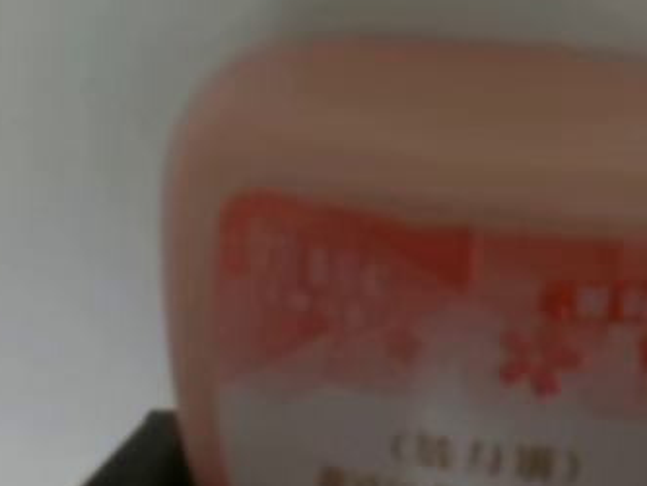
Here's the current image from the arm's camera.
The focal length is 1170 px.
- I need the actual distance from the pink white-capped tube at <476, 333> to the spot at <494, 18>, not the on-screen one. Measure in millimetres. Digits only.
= 36
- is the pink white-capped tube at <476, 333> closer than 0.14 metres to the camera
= Yes.
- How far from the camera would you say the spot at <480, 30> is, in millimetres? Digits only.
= 122
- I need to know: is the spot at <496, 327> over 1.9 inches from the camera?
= Yes.
